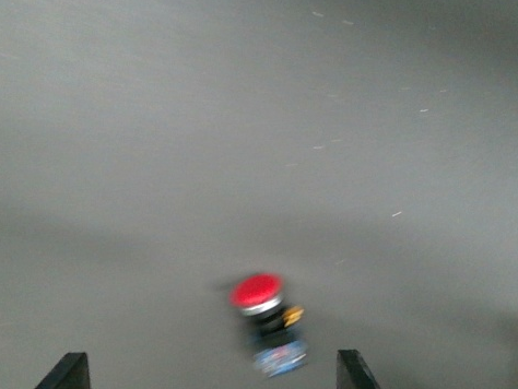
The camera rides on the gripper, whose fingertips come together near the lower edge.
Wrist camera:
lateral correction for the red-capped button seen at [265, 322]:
right
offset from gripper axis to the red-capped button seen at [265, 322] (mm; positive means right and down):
[29, 36]
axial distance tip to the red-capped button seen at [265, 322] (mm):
172
